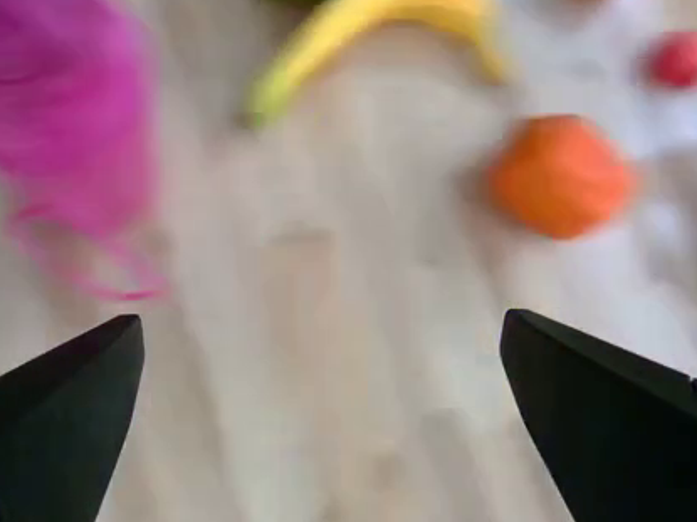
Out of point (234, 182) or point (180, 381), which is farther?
point (234, 182)

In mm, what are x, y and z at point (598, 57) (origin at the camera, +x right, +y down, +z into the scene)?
(172, -141, 398)

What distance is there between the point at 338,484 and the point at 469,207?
0.601 feet

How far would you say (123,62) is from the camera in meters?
0.169

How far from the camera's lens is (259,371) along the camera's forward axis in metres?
0.303

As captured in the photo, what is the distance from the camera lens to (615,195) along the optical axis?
0.311 meters

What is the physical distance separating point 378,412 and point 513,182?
15.0 centimetres

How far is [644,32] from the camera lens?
412 millimetres

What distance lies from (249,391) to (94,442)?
0.223 meters

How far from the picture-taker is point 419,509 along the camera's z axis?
31.8 centimetres

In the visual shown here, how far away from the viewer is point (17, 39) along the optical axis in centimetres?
13.4

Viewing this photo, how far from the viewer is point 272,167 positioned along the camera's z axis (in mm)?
321

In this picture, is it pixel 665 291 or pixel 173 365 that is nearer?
pixel 173 365

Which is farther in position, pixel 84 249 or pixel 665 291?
pixel 665 291

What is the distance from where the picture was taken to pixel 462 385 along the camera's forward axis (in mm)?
336

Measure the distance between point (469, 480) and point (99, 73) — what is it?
0.952ft

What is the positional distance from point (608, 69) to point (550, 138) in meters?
0.137

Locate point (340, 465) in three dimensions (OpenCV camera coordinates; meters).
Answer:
(-0.006, 0.114, 0.309)

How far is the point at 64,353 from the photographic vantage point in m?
0.082

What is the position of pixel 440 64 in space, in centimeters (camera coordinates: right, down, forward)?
(5.9, -12.8, 36.2)

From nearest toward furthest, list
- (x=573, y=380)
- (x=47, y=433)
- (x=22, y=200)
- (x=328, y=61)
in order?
(x=47, y=433) < (x=573, y=380) < (x=22, y=200) < (x=328, y=61)

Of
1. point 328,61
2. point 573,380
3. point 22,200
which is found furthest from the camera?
point 328,61

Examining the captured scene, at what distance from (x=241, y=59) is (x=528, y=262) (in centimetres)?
21.8
